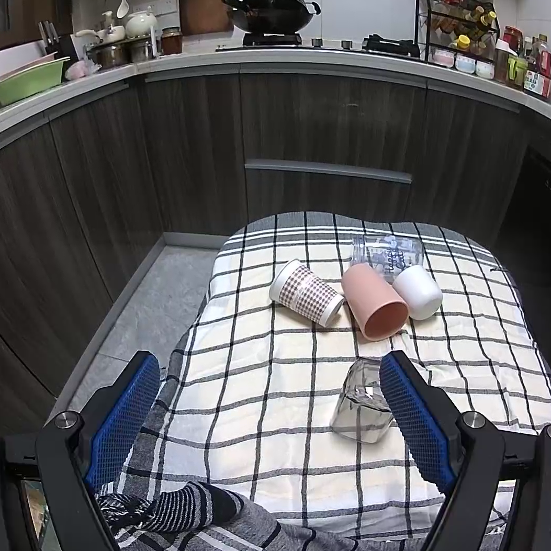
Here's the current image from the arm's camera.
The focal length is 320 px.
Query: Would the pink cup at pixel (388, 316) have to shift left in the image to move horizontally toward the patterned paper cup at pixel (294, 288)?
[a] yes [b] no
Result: a
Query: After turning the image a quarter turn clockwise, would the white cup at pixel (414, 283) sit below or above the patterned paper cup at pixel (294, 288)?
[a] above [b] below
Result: b
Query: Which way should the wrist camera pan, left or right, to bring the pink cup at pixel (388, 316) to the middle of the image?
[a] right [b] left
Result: a
